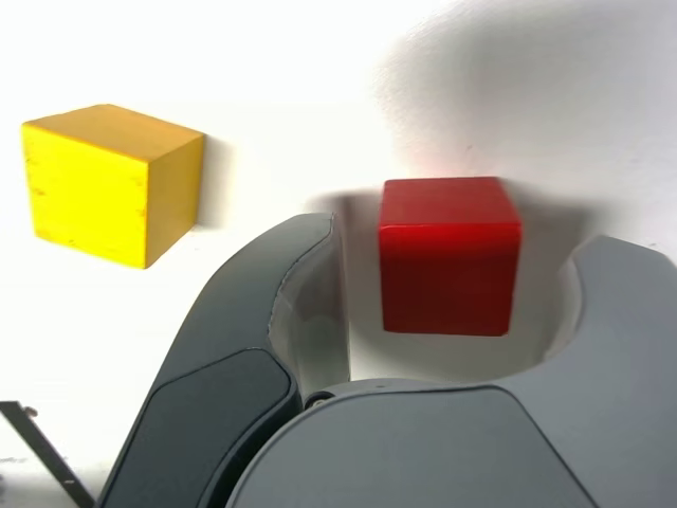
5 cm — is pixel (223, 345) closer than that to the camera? No.
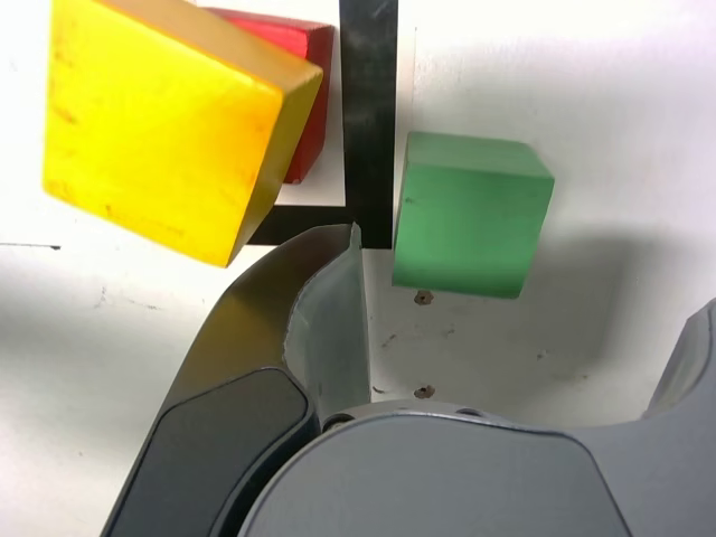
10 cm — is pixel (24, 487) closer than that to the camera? No.
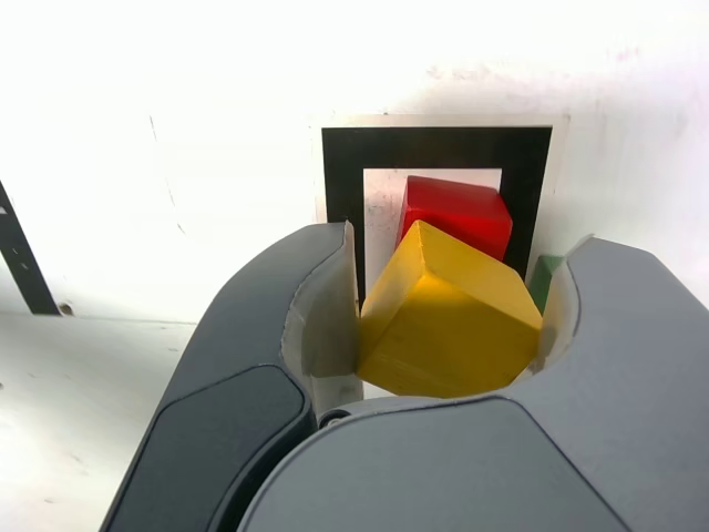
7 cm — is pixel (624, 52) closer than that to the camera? No.
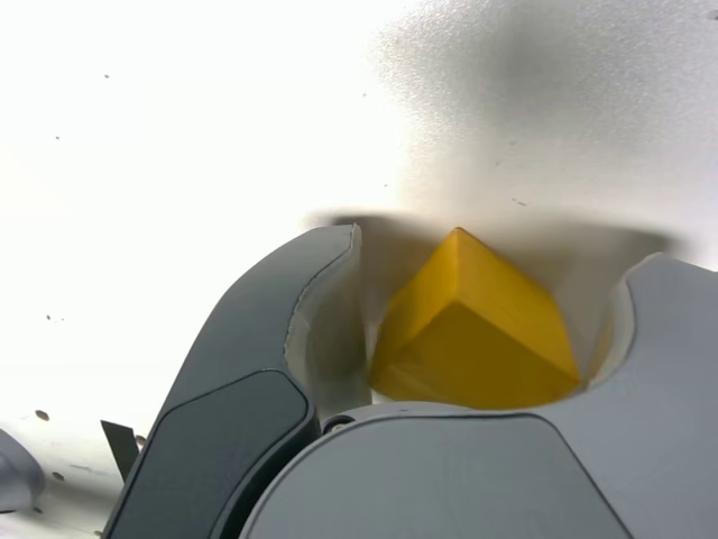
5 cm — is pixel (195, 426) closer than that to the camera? No.
